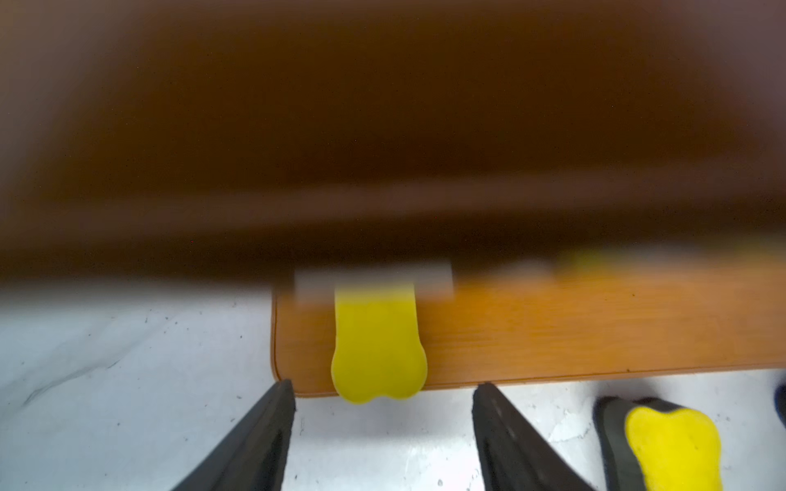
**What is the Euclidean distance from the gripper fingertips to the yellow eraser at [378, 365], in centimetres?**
Distance is 2.0 centimetres.

